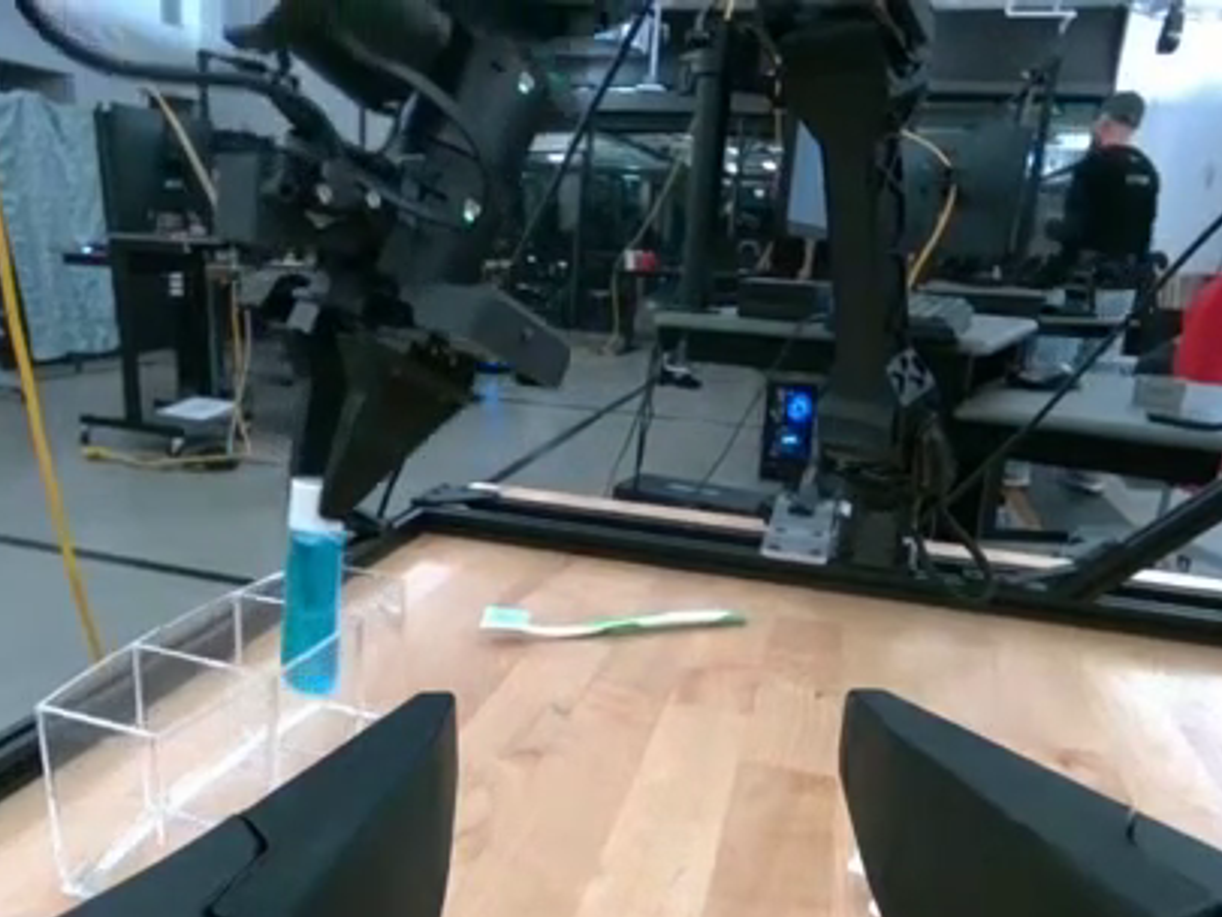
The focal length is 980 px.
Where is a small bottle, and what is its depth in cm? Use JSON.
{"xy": [315, 562], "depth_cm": 40.4}
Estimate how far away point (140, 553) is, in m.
3.114
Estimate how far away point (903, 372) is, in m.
0.686
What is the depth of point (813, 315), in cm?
131.4
